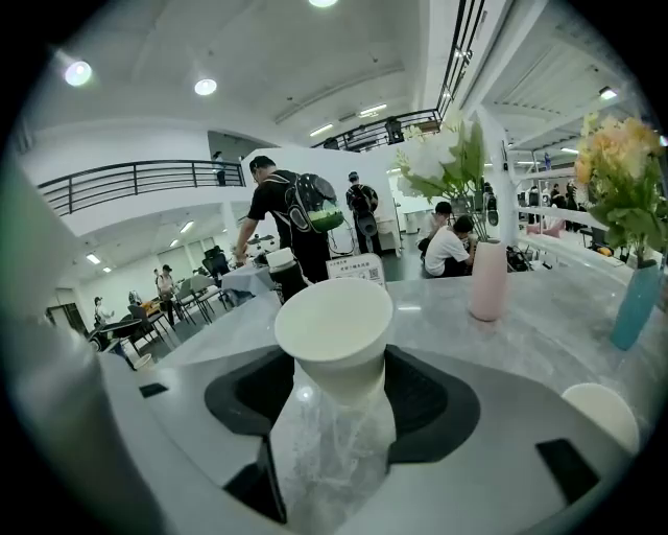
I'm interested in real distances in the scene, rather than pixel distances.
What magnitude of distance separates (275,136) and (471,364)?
657.8cm

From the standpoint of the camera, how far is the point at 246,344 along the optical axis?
0.965ft

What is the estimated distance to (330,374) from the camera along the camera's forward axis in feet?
0.23

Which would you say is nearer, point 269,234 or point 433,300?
point 433,300

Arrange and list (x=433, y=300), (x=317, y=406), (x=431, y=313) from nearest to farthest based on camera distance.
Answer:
(x=317, y=406) → (x=431, y=313) → (x=433, y=300)

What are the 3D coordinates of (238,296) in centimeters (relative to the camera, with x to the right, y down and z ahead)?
(-101.5, 27.4, 143.5)

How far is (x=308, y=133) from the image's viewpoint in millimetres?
4713

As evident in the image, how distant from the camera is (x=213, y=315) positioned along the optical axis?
8.179 feet

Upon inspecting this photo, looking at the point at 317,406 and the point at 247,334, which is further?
the point at 247,334

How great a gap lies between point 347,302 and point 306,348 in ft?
0.11

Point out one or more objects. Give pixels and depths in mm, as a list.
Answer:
- white paper cup (336, 322): 80 mm

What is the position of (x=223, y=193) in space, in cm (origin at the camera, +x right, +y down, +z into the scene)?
(-299.8, -197.5, 336.5)

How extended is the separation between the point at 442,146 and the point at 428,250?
1.74 meters

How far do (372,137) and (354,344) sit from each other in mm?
5457

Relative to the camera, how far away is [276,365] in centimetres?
7.1

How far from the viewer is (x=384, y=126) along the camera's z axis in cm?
350.6

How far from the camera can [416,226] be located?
13.182 ft

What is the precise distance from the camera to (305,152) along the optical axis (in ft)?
9.97
